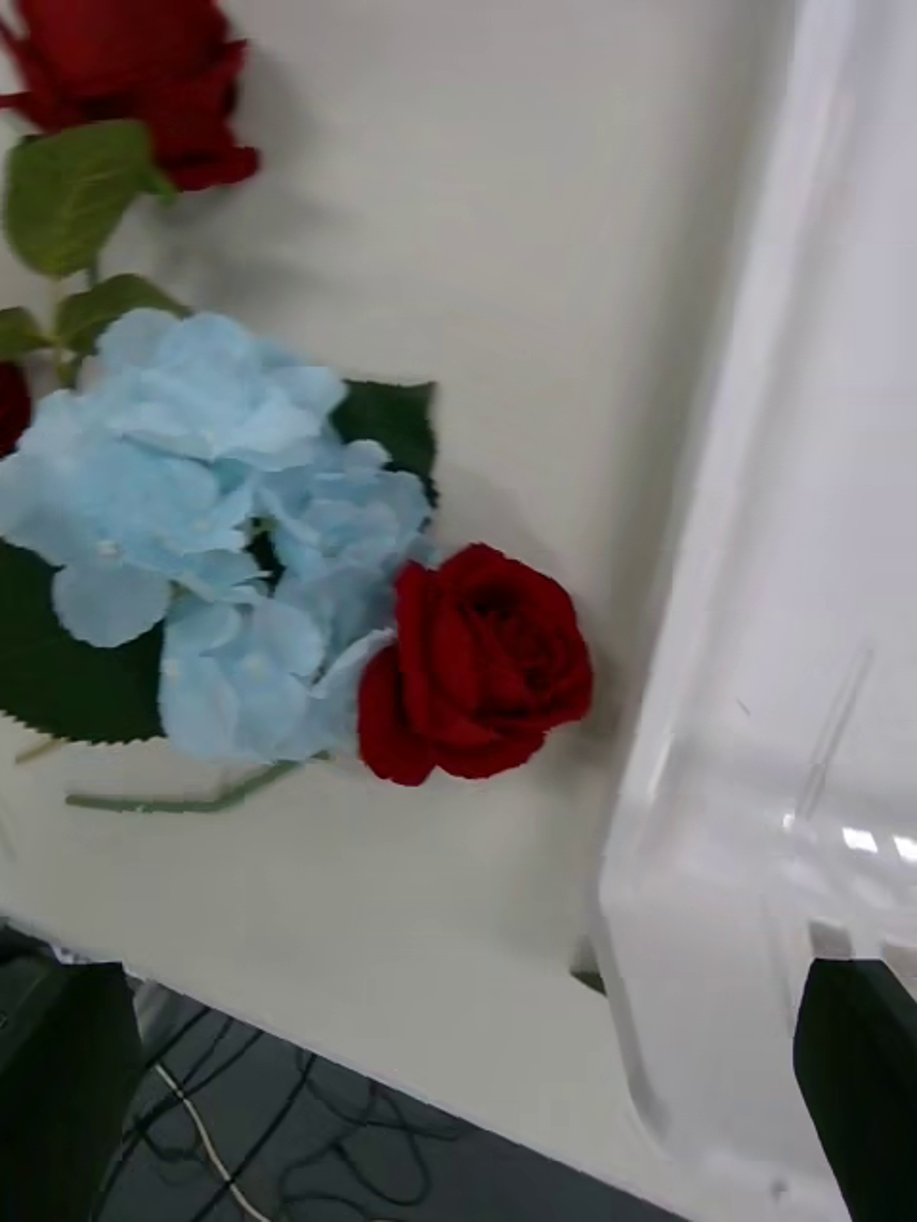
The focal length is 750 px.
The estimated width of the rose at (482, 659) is 7.9 centimetres.
